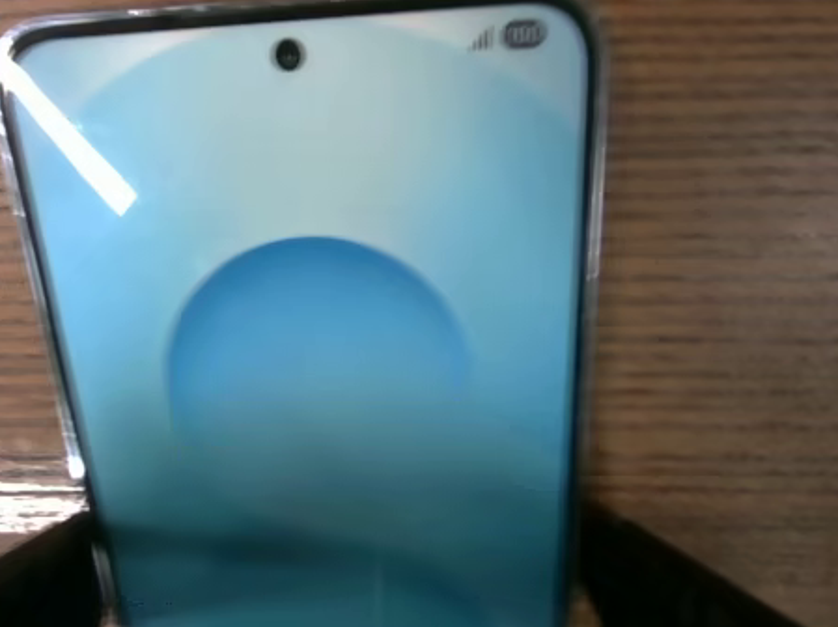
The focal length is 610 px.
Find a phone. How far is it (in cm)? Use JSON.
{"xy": [305, 172], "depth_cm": 7.3}
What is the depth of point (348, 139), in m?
0.072
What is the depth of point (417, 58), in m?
0.070
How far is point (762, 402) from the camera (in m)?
0.093
